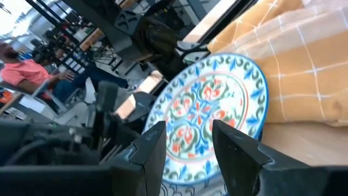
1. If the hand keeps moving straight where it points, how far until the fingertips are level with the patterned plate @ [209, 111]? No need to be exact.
Around 14 cm forward.
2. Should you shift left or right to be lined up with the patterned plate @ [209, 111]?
Hmm, right.
